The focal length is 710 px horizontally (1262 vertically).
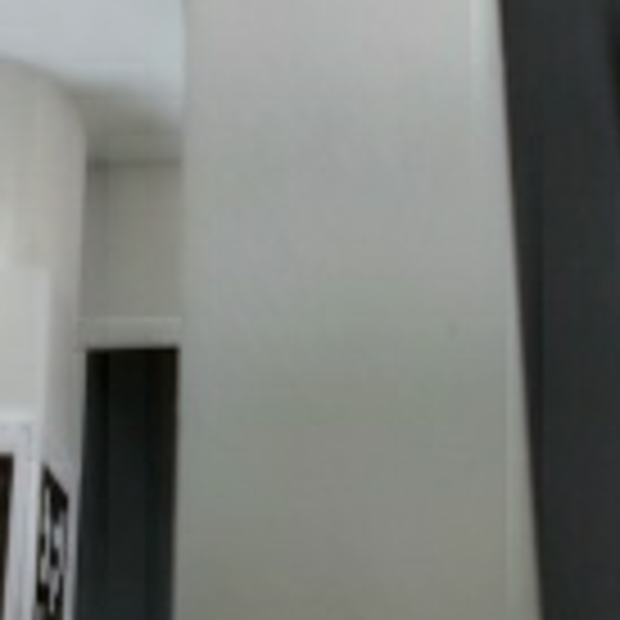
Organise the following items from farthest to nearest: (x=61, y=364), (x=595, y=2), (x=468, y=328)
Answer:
(x=595, y=2) → (x=61, y=364) → (x=468, y=328)

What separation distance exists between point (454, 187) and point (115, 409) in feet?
0.447

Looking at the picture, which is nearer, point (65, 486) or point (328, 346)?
point (328, 346)

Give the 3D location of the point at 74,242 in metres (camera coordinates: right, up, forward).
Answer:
(-0.051, 0.008, 0.155)

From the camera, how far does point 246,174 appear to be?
0.065 m

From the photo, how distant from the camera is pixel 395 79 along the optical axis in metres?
0.066

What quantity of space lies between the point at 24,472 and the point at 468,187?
3.86 inches

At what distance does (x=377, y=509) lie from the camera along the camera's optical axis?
63mm

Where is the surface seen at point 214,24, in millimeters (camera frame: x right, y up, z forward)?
(-9, 15, 67)

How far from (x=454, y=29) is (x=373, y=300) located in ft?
0.052

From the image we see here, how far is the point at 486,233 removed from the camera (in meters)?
0.064

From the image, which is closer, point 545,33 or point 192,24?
point 192,24

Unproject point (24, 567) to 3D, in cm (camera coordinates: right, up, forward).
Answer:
(-5.2, -2.7, 13.0)

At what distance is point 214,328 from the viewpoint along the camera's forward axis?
6.4 cm

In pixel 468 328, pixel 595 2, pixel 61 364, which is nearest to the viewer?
pixel 468 328

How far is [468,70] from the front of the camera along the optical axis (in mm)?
66

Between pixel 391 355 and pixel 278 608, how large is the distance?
0.016 metres

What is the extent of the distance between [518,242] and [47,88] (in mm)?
113

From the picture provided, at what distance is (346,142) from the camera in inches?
2.57

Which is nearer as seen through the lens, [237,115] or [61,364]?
[237,115]

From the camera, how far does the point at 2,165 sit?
143 mm

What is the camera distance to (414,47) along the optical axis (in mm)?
66
